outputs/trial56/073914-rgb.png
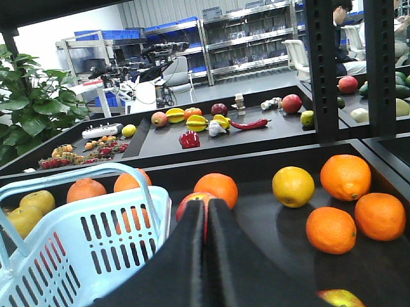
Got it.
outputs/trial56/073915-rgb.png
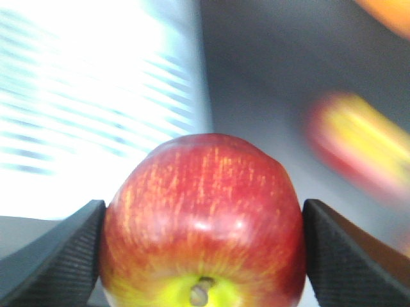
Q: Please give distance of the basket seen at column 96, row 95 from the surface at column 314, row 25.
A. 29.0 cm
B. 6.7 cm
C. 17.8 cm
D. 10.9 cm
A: A
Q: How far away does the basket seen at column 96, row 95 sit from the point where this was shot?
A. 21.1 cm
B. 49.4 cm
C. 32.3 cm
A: C
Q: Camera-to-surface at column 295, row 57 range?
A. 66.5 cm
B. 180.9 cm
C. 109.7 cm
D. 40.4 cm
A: D
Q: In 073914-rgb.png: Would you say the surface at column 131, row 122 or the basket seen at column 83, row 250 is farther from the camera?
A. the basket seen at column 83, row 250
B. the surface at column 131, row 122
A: B
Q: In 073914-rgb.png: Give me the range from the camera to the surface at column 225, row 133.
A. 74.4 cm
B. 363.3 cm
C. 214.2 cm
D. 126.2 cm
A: D
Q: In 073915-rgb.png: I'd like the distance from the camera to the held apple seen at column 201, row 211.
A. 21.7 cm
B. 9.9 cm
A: B
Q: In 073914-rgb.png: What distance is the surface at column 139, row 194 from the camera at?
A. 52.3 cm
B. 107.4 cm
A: A
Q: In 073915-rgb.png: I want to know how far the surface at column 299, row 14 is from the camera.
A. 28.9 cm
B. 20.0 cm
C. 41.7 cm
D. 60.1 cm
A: C
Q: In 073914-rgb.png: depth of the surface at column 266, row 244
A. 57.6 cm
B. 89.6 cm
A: A
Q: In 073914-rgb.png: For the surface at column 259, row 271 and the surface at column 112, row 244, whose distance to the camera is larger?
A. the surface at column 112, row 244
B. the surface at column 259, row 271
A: A
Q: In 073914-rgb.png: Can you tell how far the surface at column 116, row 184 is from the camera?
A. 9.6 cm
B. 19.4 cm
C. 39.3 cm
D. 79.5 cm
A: D
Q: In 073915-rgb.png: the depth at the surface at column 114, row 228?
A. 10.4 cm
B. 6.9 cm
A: A
